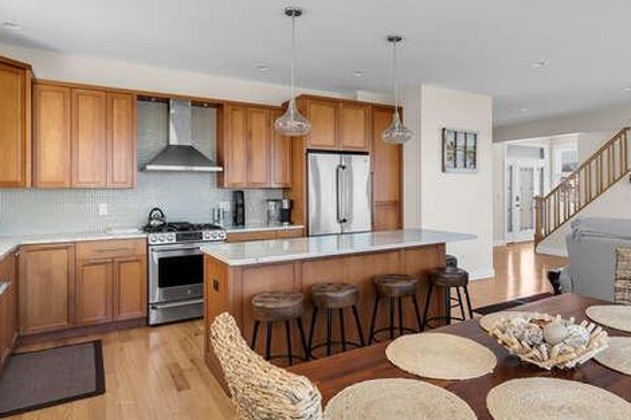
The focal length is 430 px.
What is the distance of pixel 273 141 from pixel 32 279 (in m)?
2.66

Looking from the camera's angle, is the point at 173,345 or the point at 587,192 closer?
the point at 173,345

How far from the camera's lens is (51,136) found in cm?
420

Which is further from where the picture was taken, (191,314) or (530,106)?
(530,106)

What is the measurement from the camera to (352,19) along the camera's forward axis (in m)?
3.32

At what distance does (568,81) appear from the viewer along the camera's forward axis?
198 inches

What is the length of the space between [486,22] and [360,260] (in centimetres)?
216

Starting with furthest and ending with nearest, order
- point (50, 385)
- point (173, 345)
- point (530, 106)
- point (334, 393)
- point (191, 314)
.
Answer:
point (530, 106)
point (191, 314)
point (173, 345)
point (50, 385)
point (334, 393)

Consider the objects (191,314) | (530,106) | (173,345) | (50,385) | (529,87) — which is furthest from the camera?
(530,106)

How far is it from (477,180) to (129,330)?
4.55 m

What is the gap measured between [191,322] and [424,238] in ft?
8.19

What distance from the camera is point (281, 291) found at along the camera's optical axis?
291cm

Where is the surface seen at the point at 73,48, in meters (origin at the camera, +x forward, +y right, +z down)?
(4.29, -2.27, -1.53)

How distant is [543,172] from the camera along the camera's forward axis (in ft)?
34.4

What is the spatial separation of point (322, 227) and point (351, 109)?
1.50 m

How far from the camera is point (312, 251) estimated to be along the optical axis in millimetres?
2940

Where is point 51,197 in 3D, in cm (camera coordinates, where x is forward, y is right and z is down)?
(451, -256, -13)

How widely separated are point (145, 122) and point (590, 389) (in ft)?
15.7

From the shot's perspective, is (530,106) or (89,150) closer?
(89,150)

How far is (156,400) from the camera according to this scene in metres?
2.85

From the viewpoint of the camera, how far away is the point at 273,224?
17.0 ft

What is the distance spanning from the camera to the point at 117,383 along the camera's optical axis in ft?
10.3

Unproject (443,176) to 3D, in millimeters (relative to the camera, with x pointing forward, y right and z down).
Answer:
(5491, 1693, -443)
